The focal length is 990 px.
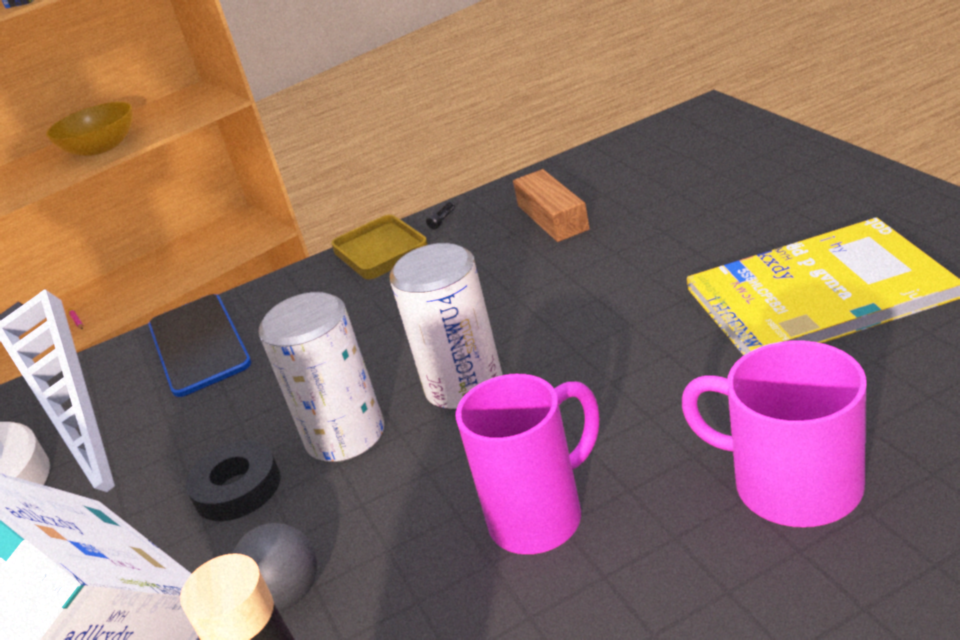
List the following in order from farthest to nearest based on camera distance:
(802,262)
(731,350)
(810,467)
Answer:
(802,262)
(731,350)
(810,467)

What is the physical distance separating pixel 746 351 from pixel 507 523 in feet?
0.841

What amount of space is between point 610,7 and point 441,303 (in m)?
3.790

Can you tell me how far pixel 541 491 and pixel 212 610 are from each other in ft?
0.991

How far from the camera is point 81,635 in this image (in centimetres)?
40.9

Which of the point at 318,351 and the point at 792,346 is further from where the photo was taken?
the point at 318,351

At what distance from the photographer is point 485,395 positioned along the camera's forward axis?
655mm

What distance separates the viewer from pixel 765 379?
2.159ft

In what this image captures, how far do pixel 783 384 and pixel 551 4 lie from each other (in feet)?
13.297

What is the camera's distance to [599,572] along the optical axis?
632 mm

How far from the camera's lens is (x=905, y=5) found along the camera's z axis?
3.573 metres

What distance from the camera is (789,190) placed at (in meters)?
0.973

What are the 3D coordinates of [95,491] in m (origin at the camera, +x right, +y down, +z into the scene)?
(-0.314, 0.140, 0.809)

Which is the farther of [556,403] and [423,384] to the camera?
[423,384]

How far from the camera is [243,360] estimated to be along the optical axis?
910mm

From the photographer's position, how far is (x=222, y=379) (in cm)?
90.3

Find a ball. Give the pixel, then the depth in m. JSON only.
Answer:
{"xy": [281, 561], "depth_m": 0.632}

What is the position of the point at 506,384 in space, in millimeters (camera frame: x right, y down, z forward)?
(18, 43, 655)
